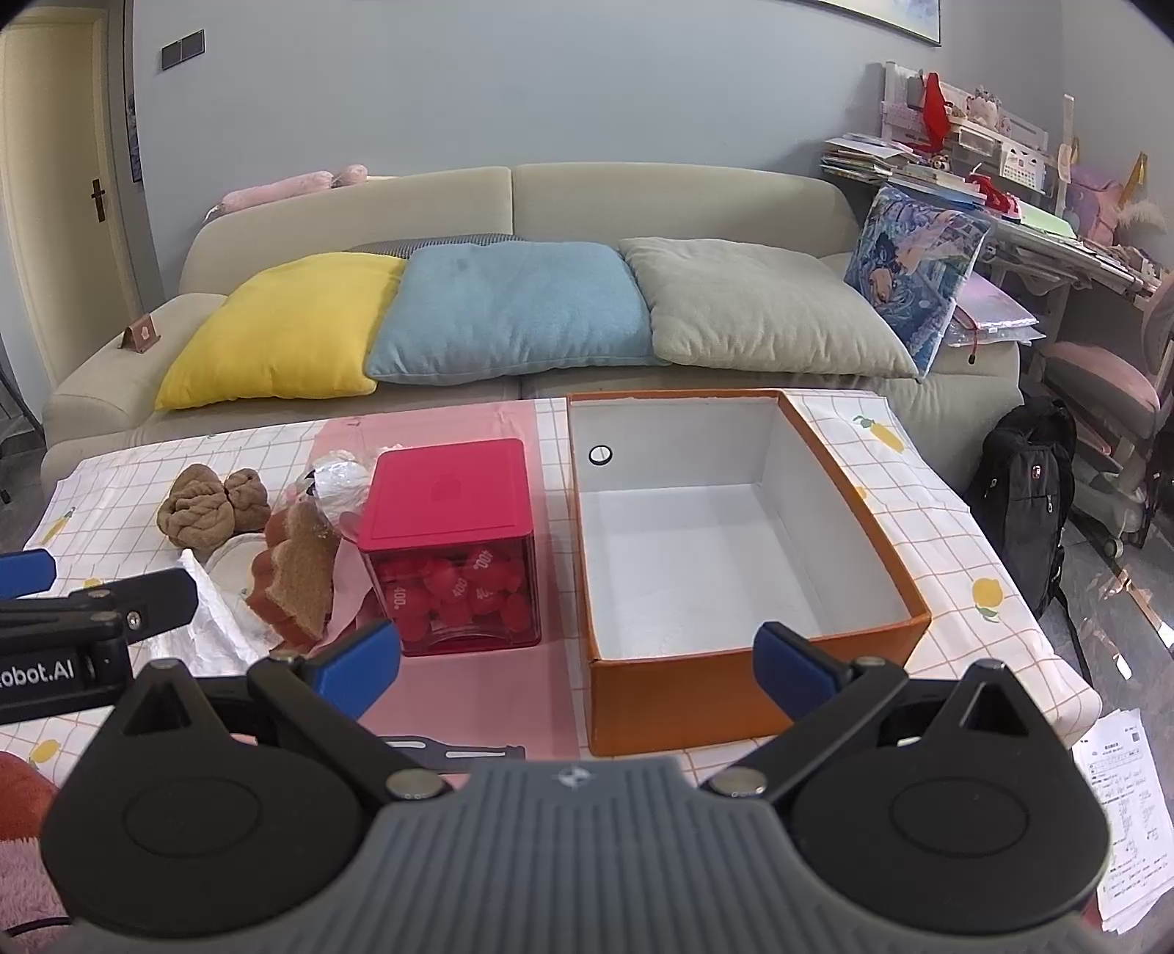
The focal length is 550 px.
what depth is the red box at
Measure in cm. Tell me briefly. Estimated at 35.0 centimetres.
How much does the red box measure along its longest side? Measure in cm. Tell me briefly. Somewhere around 16.1 centimetres.
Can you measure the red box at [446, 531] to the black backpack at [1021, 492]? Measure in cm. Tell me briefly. Best guess: 95.6 centimetres.
